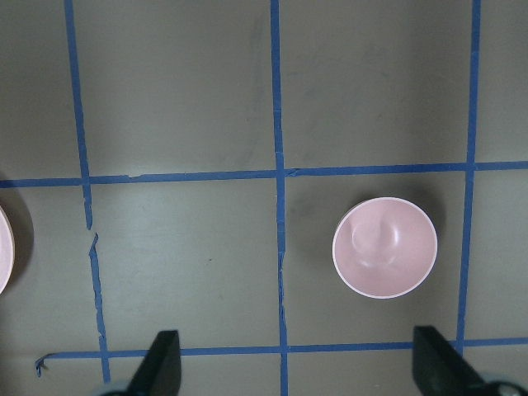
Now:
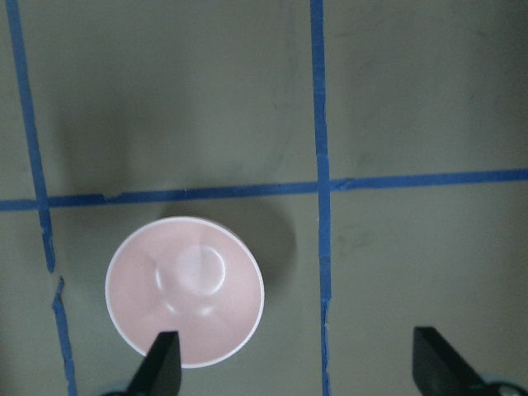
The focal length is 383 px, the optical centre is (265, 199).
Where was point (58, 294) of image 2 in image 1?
[94, 245]
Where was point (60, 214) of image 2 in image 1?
[97, 189]
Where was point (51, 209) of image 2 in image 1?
[91, 185]
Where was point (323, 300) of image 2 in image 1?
[280, 253]
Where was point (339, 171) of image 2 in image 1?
[290, 163]
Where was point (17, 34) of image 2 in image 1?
[74, 64]
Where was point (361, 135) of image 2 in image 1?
[305, 139]
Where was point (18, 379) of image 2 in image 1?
[61, 307]
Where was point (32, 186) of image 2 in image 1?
[79, 169]
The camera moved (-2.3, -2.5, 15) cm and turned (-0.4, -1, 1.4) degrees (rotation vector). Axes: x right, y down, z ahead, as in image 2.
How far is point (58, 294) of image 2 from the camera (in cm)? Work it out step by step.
Match in image 1: (94, 245)
Lens distortion: small
With the camera's turn undone = (94, 245) rotated by (0.4, 1, -1.4) degrees = (103, 246)
Parallax in y = 246 - 294 = -48 px
Pixels from centre = 246 - 199 = 47 px
Depth = (focal length × move down - pixels from centre × move ahead) / parallax = (383 × (-2.5) - 47 × 15) / (-48) = (-957.5 - 705) / (-48) = -1662.5 / (-48) = 34.6 cm
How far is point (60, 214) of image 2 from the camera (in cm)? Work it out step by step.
Match in image 1: (97, 189)
Lens distortion: small
With the camera's turn undone = (97, 189) rotated by (0.4, 1, -1.4) degrees = (105, 190)
Parallax in x = 105 - 60 = 45 px
Pixels from centre = 105 - 265 = -160 px
Depth = (focal length × move right - pixels from centre × move ahead) / parallax = (383 × (-2.3) - (-160) × 15) / 45 = (-880.9 - (-2400)) / 45 = 1519.1 / 45 = 33.8 cm
